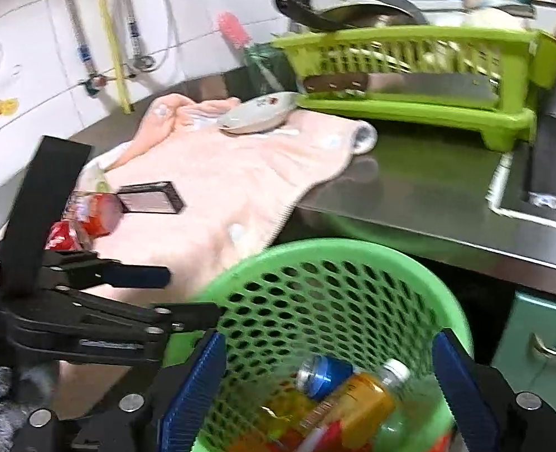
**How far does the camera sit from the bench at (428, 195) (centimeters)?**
approx. 35.9 cm

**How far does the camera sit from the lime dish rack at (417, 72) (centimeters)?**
approx. 41.0 cm

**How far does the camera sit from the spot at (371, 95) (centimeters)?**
approx. 48.1 cm

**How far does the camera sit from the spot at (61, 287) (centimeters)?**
approx. 17.5 cm

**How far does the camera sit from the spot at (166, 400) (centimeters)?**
approx. 7.7 cm

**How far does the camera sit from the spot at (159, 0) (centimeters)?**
approx. 73.6 cm

